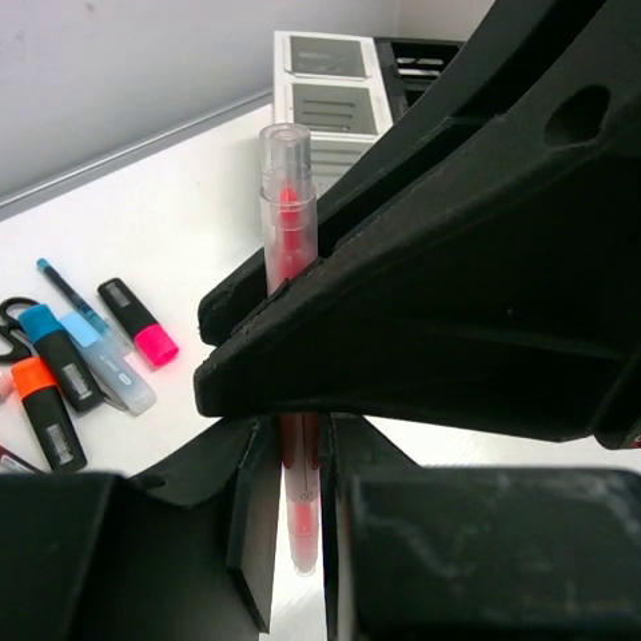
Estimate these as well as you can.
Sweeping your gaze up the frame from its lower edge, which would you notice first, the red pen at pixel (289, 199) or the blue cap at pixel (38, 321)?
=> the blue cap
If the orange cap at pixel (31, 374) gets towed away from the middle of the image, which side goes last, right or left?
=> right
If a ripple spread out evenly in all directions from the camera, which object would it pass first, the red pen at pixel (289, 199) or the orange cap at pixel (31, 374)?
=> the red pen
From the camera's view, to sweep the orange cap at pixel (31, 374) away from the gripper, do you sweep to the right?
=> no
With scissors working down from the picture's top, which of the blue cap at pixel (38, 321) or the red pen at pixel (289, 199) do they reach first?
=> the red pen
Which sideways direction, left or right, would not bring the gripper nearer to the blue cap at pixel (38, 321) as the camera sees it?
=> right
